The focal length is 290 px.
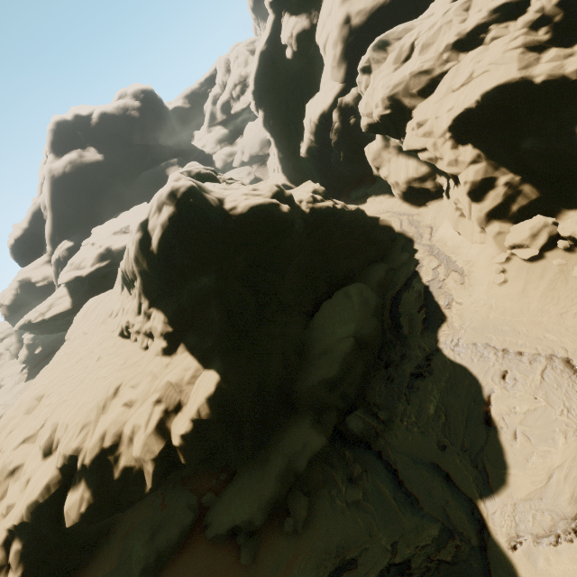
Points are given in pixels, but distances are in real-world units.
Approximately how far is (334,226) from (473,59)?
33.6 feet

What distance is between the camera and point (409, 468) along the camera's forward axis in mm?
9438

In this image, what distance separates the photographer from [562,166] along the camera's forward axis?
38.5 feet

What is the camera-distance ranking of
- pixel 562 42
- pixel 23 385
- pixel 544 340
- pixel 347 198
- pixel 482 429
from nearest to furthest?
1. pixel 482 429
2. pixel 544 340
3. pixel 562 42
4. pixel 347 198
5. pixel 23 385

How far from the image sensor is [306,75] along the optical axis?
113 ft

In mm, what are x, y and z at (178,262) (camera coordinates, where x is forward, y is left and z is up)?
(11484, 4396, 1023)

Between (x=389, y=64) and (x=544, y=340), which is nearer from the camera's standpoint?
(x=544, y=340)

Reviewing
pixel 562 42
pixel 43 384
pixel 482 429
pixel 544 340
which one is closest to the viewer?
pixel 482 429

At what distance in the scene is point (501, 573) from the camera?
6727 millimetres

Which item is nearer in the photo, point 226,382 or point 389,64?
point 226,382

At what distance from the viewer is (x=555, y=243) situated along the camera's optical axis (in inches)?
454

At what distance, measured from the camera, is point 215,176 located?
63.7 feet

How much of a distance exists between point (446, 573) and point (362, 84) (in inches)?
973

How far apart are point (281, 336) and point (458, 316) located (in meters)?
8.02

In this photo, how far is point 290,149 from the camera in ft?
127

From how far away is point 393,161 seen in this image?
23922mm

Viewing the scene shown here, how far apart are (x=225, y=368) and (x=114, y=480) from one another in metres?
5.35

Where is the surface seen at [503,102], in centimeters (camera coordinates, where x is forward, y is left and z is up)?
(1265, -943, 816)

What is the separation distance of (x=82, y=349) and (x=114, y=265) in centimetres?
3071

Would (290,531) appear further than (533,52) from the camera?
No

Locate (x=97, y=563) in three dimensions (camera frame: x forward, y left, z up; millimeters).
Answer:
(11867, 7843, -11292)

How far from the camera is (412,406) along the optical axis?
11.0 metres

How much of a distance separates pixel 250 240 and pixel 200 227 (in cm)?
210
